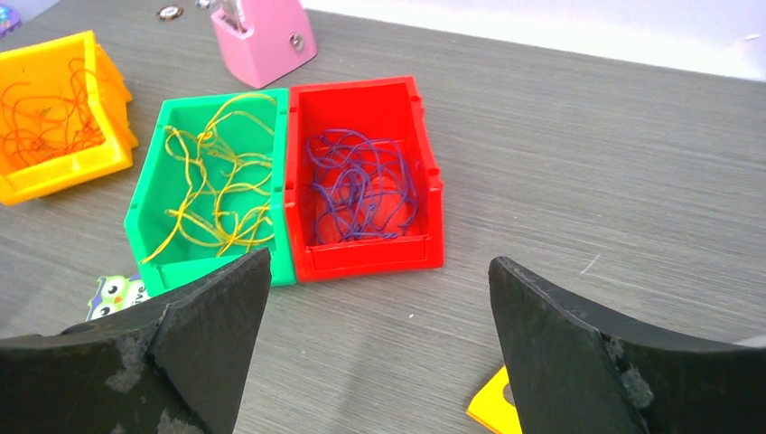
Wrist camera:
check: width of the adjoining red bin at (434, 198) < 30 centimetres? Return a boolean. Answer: True
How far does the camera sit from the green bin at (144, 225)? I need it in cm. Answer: 30.2
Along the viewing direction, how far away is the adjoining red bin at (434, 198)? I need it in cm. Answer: 30.1
